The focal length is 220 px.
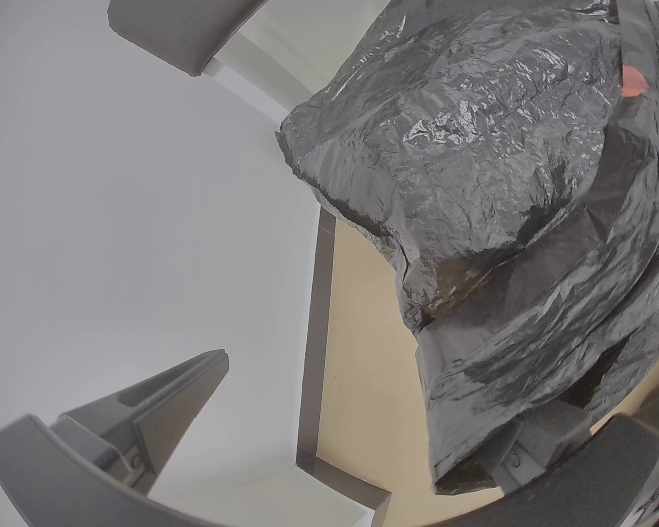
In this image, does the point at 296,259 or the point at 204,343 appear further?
the point at 296,259

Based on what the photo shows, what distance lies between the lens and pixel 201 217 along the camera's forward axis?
443 millimetres

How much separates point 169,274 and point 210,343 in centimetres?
17.8

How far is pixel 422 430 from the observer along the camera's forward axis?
1.429ft

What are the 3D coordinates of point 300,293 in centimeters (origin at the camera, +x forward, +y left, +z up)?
(65.5, 8.8, -9.2)

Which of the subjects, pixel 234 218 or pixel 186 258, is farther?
pixel 234 218

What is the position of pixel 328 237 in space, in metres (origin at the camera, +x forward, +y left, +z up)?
(0.782, 0.005, 0.095)

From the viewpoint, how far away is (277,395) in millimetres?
539

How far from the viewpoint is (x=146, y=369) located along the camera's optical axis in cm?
31.4

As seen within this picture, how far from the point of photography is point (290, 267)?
2.091 feet

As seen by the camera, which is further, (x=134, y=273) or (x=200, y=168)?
(x=200, y=168)

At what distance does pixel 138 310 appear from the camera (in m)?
0.326

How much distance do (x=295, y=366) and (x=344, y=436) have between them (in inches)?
10.92

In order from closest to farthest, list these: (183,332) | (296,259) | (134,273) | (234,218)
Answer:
(134,273) < (183,332) < (234,218) < (296,259)

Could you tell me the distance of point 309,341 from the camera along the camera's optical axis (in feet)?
2.145

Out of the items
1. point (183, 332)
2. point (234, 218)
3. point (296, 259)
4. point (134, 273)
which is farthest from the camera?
point (296, 259)

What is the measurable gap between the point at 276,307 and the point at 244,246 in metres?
0.189

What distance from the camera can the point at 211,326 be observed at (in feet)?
1.445

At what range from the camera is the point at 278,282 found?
23.50 inches

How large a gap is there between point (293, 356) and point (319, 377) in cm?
14.1

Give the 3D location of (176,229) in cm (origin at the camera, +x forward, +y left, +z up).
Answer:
(39.7, 33.1, 6.9)

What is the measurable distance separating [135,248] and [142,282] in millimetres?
69

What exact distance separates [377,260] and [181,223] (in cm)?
54.4
